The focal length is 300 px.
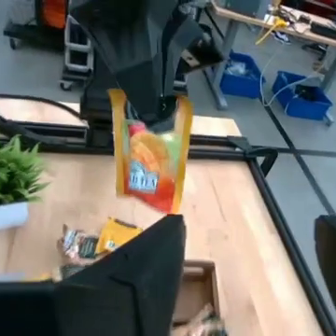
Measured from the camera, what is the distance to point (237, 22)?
2.386 m

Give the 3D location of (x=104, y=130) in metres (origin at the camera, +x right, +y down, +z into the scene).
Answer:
(-0.129, -0.079, 0.671)

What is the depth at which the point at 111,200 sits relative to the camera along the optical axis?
62.3cm

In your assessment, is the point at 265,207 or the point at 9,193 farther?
the point at 265,207

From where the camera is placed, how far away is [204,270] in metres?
0.492

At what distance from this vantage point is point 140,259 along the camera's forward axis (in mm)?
70

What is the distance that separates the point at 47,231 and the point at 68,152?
0.643 feet

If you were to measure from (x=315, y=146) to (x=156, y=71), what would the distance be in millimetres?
2549

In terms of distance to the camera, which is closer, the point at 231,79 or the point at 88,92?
the point at 88,92

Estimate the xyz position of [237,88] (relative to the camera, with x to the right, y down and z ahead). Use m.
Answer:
(0.655, -0.751, 2.793)

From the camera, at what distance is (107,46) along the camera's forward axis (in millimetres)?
202

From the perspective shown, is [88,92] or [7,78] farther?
[7,78]

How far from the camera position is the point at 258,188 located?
71.9cm

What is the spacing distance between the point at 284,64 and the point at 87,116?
335.0 centimetres

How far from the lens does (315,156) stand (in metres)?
2.309

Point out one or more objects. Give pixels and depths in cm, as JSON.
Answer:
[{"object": "held packet", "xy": [150, 160], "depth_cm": 20.3}]

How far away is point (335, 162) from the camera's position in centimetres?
230.9

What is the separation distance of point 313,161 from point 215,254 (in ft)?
6.575
